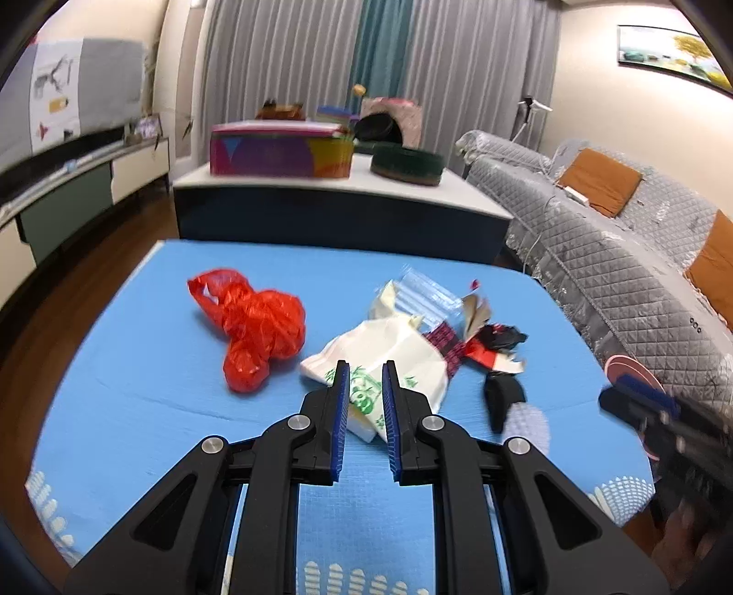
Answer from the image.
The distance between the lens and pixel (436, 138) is 1953 millimetres.
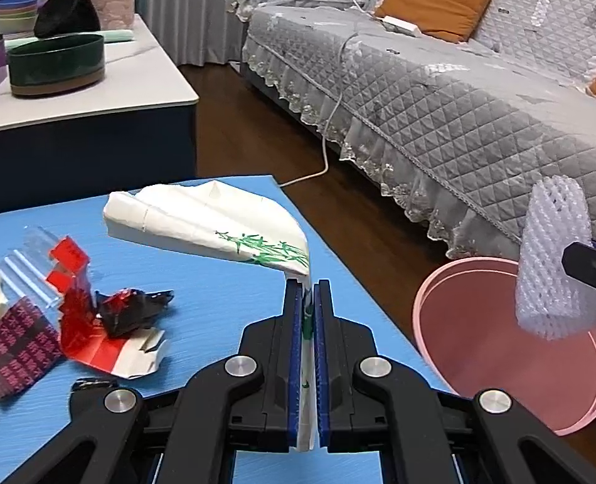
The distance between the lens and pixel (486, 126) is 633 millimetres.
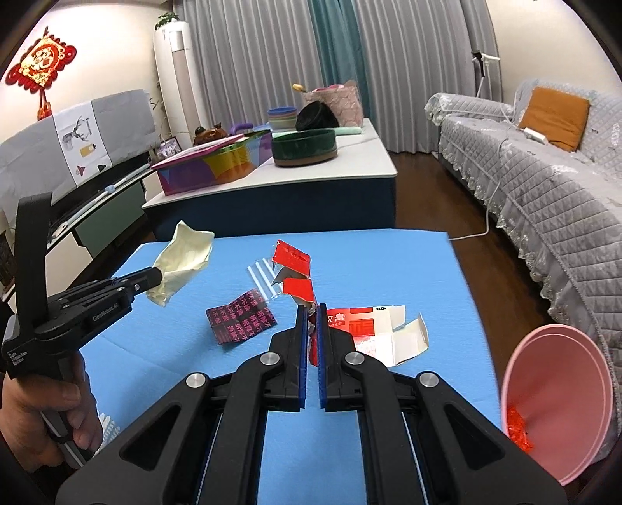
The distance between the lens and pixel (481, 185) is 864 millimetres.
